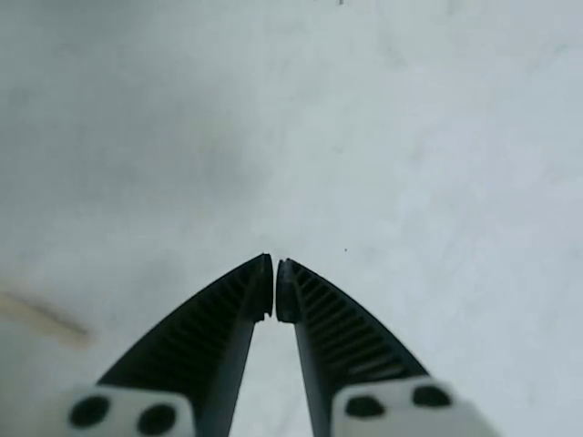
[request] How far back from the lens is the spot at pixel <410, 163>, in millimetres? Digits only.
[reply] 180
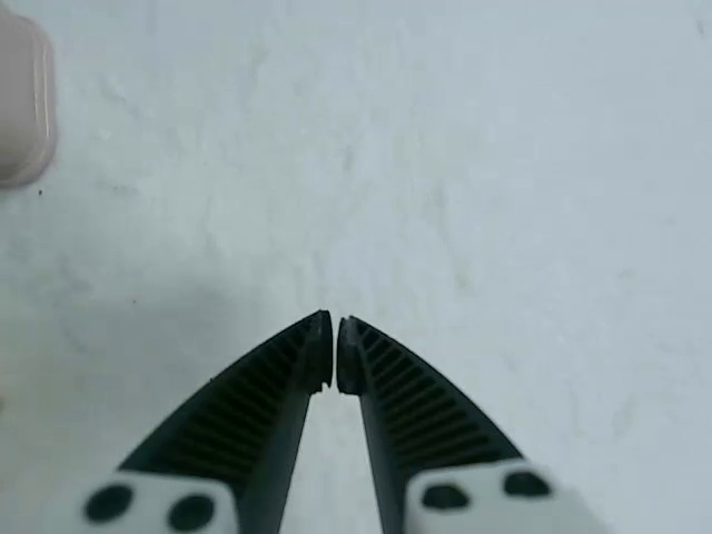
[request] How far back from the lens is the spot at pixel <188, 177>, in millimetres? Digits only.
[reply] 209
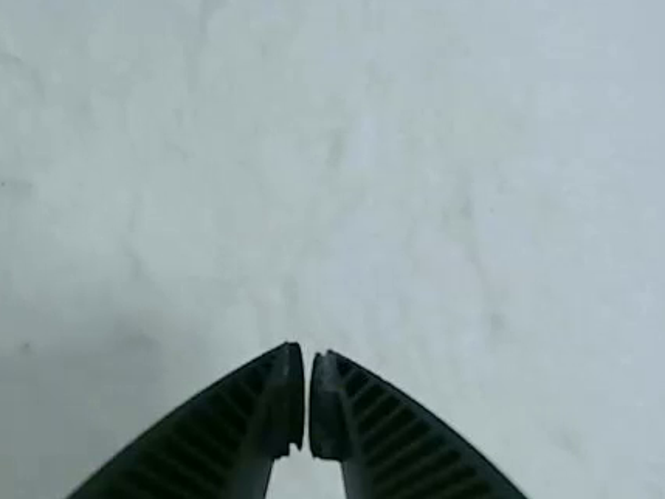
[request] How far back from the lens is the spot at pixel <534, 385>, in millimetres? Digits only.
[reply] 194
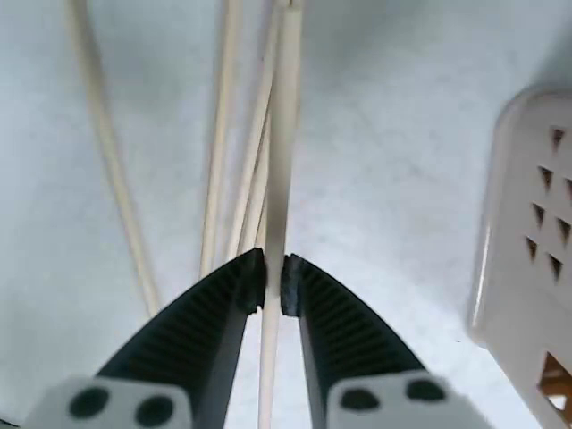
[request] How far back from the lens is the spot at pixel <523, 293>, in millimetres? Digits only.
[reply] 183
